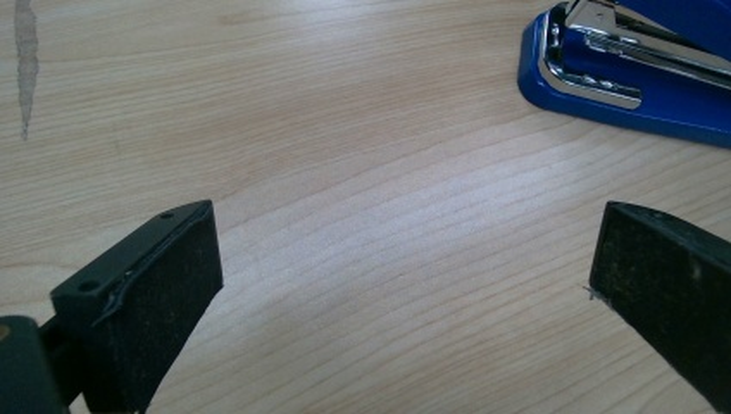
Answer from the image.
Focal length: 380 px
[INFO] measured depth of the spot at pixel [271, 142]: 164 mm
[INFO] measured depth of the spot at pixel [524, 38]: 190 mm
[INFO] measured depth of the spot at pixel [306, 387]: 131 mm
[INFO] measured depth of the spot at pixel [192, 156]: 160 mm
[INFO] measured depth of the spot at pixel [50, 176]: 154 mm
[INFO] measured depth of the spot at pixel [481, 68]: 185 mm
